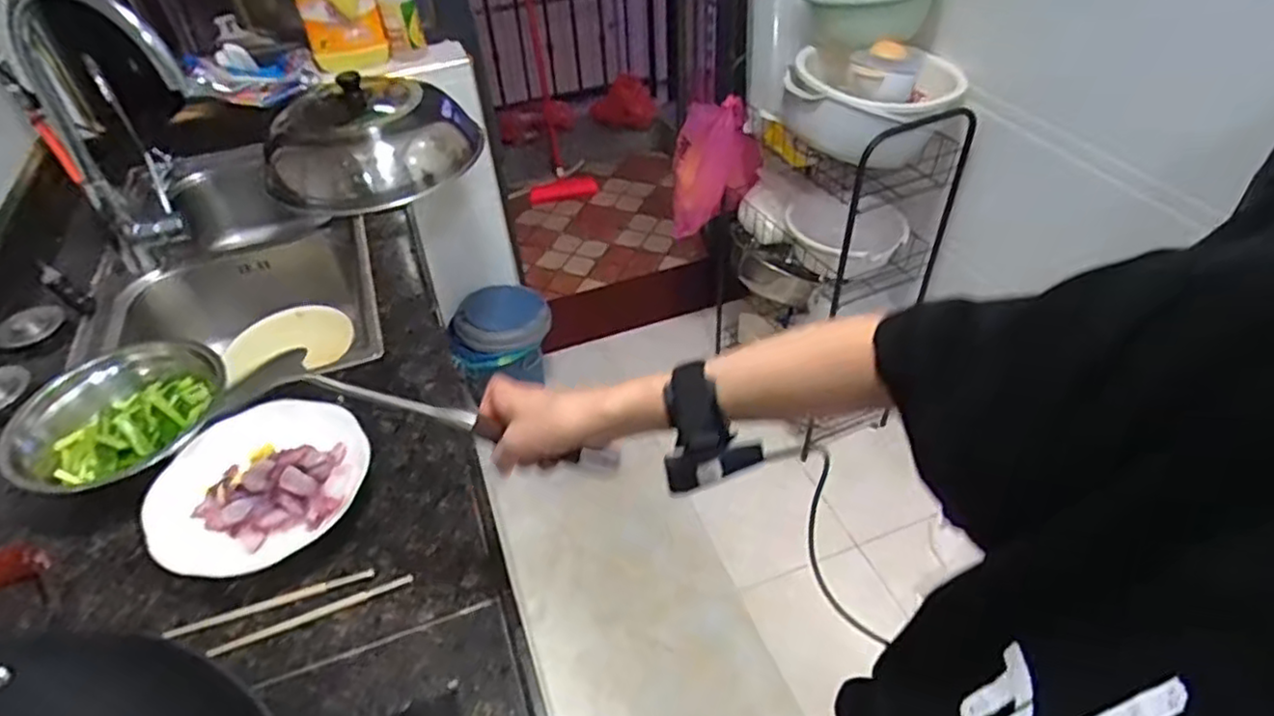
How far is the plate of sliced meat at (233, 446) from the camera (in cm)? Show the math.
Edge pixels: (146, 550), (362, 426)
Physical size ≈ 25.1 cm
Size in the image = sqrt((362 - 146)^2 + (550 - 426)^2) = 249 px
Focal length ≈ 690 px
Depth = focal length * physical size / size in the image = 690 * 25.1 / 249 = 69.6 cm
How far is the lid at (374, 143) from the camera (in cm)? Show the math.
Edge pixels: (264, 143), (485, 143)
Physical size ≈ 39.5 cm
Size in the image = 485 - 264 = 221 px
Depth = focal length * physical size / size in the image = 690 * 39.5 / 221 = 123.3 cm
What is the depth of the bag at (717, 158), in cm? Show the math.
Edge pixels: (696, 102), (694, 235)
Physical size ≈ 31.7 cm
Size in the image = sqrt((696 - 694)^2 + (235 - 102)^2) = 133 px
Depth = focal length * physical size / size in the image = 690 * 31.7 / 133 = 164.5 cm
